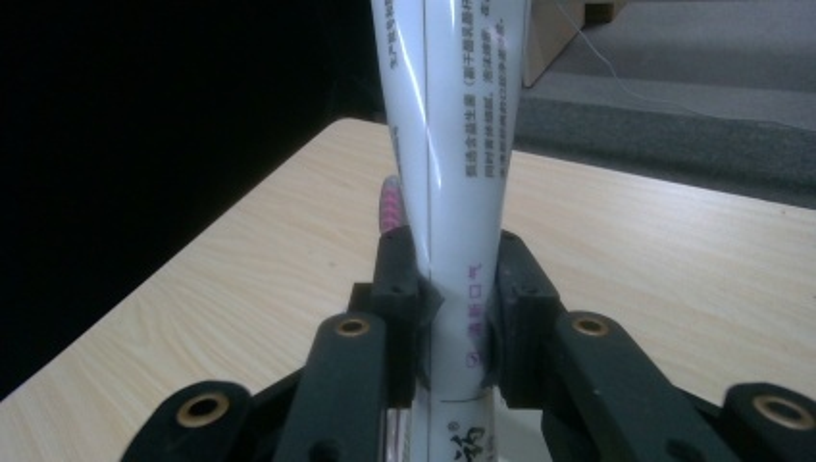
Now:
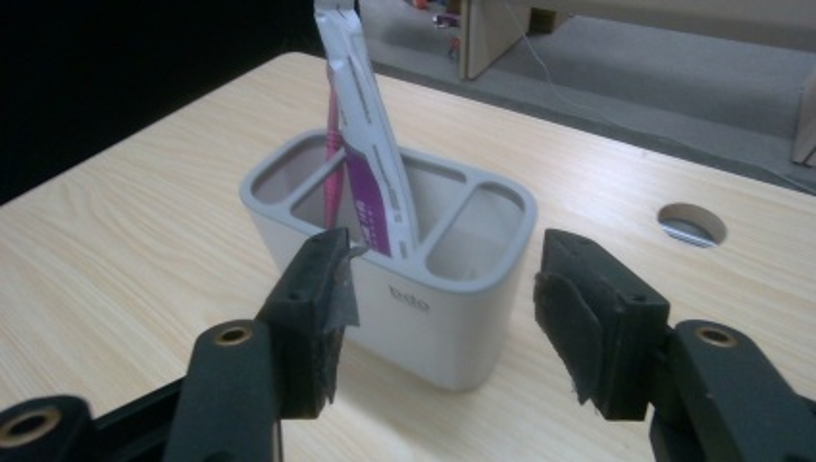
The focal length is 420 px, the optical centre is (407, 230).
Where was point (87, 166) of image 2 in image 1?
[156, 278]
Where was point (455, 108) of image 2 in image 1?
[525, 170]
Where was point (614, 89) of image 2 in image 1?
[694, 73]
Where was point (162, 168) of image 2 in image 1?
[224, 276]
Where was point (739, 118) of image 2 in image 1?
out of view
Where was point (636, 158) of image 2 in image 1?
[770, 219]
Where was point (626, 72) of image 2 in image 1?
[705, 51]
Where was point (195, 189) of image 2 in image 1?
[257, 301]
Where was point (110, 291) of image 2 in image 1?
hidden
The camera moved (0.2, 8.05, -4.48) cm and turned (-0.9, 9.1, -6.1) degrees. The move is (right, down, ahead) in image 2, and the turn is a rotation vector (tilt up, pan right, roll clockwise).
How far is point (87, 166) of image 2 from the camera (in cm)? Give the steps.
Same point in image 1: (156, 278)
Lens distortion: small
Without the rotation = (156, 278) rotated by (0.9, -9.1, 6.1) degrees = (52, 243)
Disparity in y = 243 - 166 = 77 px
Pixels from centre = 243 - 230 = 13 px
Depth = (focal length · move down - pixels from centre · move ahead) / disparity = (420 · 8.05 - 13 · (-4.48)) / 77 = (3381 - (-58.24)) / 77 = 3439.24 / 77 = 44.7 cm
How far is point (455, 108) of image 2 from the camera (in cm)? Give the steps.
Same point in image 1: (525, 170)
Lens distortion: small
Without the rotation = (525, 170) rotated by (0.9, -9.1, 6.1) degrees = (462, 174)
Disparity in y = 174 - 108 = 66 px
Pixels from centre = 174 - 230 = -56 px
Depth = (focal length · move down - pixels from centre · move ahead) / disparity = (420 · 8.05 - (-56) · (-4.48)) / 66 = (3381 - 250.88) / 66 = 3130.12 / 66 = 47.4 cm
